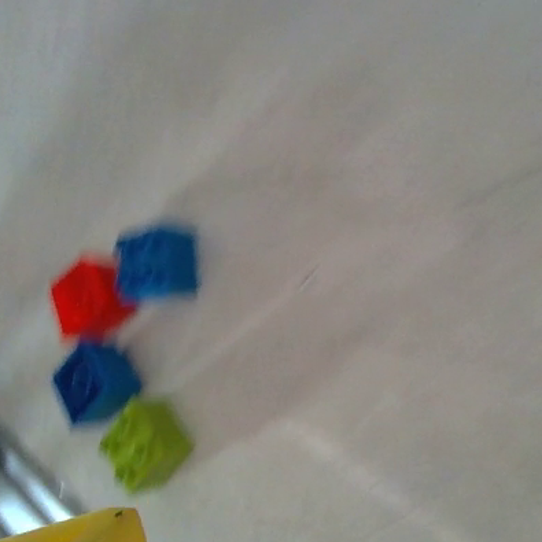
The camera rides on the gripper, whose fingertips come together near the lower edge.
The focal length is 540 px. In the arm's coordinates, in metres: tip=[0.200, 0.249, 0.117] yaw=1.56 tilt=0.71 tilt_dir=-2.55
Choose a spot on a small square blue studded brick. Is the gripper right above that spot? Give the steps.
Small square blue studded brick: pixel (95, 380)
Going straight down, the gripper lands at: (492, 460)
Gap right in the picture ≈ -0.182 m
Gap up in the picture ≈ 0.032 m
Picture right, in the arm's axes = (cos(yaw), sin(yaw)) = (cos(1.56), sin(1.56)) = (0.011, 1.000)
Picture up, in the arm's axes = (-sin(yaw), cos(yaw)) = (-1.000, 0.011)
Move = gap right × picture right + gap up × picture up = -0.182 × (0.011, 1.000) + 0.032 × (-1.000, 0.011) = (-0.034, -0.182) m
Goal = tip + move = (0.200, 0.249) + (-0.034, -0.182) = (0.166, 0.067) m
Distance to move = √((-0.034)² + (-0.182)²) = 0.185 m
Lined up (within 0.02 m)? 0.185 ≥ 0.02, so no
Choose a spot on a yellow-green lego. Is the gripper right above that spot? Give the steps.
Yellow-green lego: pixel (146, 445)
Going straight down, the gripper lands at: (492, 460)
Gap right in the picture ≈ -0.148 m
Gap up in the picture ≈ 0.002 m
Picture right, in the arm's axes = (cos(yaw), sin(yaw)) = (cos(1.56), sin(1.56)) = (0.011, 1.000)
Picture up, in the arm's axes = (-sin(yaw), cos(yaw)) = (-1.000, 0.011)
Move = gap right × picture right + gap up × picture up = -0.148 × (0.011, 1.000) + 0.002 × (-1.000, 0.011) = (-0.004, -0.148) m
Goal = tip + move = (0.200, 0.249) + (-0.004, -0.148) = (0.196, 0.101) m
Distance to move = √((-0.004)² + (-0.148)²) = 0.148 m
Lined up (within 0.02 m)? 0.148 ≥ 0.02, so no
